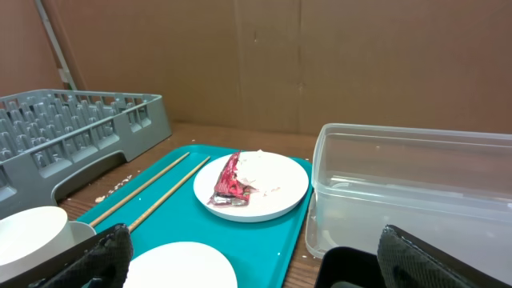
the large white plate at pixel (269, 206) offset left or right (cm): right by 2.1
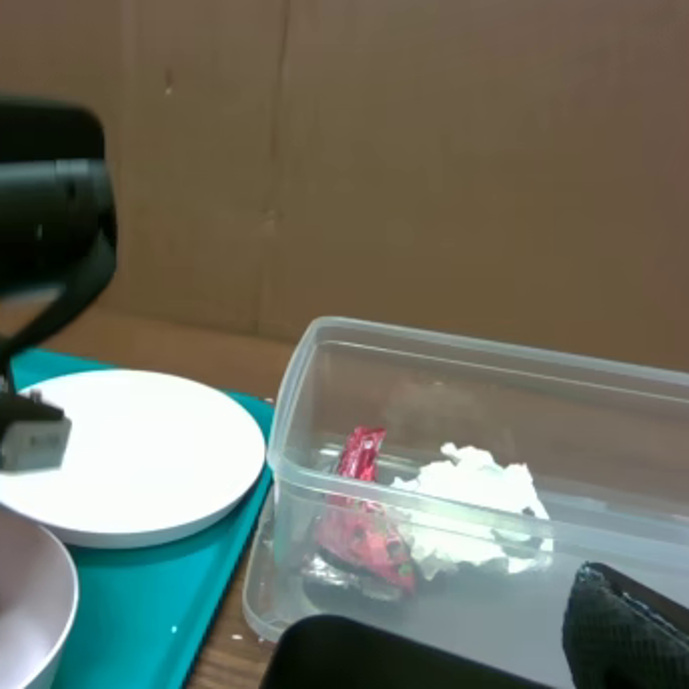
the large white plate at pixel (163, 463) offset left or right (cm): left by 6.0
